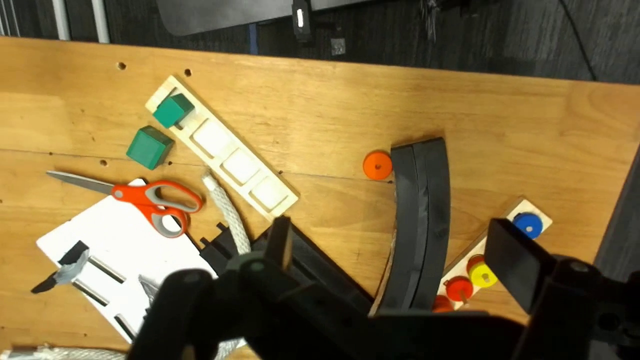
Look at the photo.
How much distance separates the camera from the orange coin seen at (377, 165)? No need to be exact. 0.47 metres
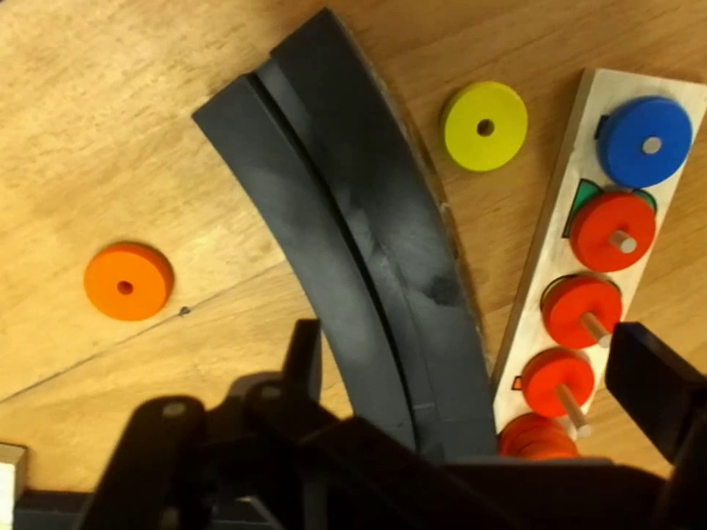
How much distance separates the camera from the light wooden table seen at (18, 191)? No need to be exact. 0.24 metres
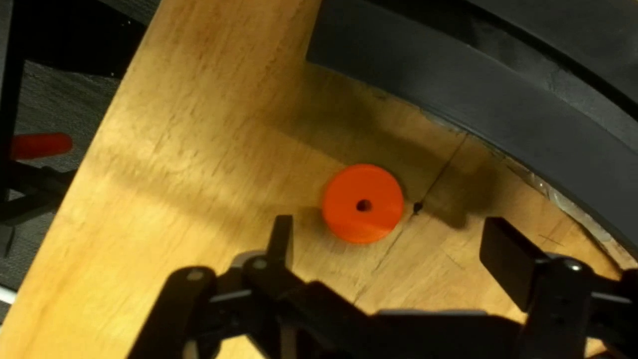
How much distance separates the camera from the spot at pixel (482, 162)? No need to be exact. 0.18 metres
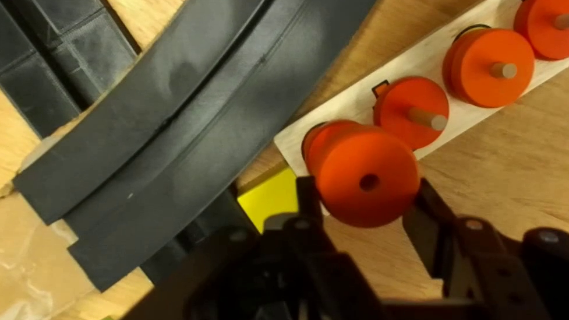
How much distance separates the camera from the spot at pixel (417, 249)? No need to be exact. 0.16 metres
